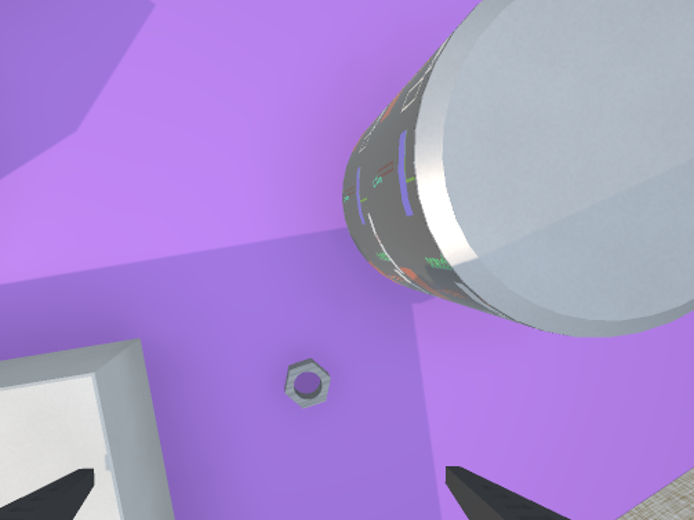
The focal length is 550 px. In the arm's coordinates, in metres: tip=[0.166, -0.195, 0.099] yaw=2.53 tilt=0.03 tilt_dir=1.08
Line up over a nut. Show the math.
Nut: pixel (312, 396)
Where the gripper would land: (268, 409)
Offset right in the picture ≈ 0.017 m
Offset up in the picture ≈ 0.007 m
Picture right, in the arm's axes = (cos(yaw), sin(yaw)) = (cos(2.53), sin(2.53)) = (-0.819, 0.574)
Picture up, in the arm's axes = (-sin(yaw), cos(yaw)) = (-0.574, -0.819)
Move = offset right × picture right + offset up × picture up = 0.017 × (-0.819, 0.574) + 0.007 × (-0.574, -0.819) = (-0.018, 0.004) m
Target = tip + move = (0.166, -0.195) + (-0.018, 0.004) = (0.148, -0.191) m
Distance to move = √((-0.018)² + 0.004²) = 0.018 m
Lined up before moving (within 0.02 m)? 0.018 < 0.02, so yes
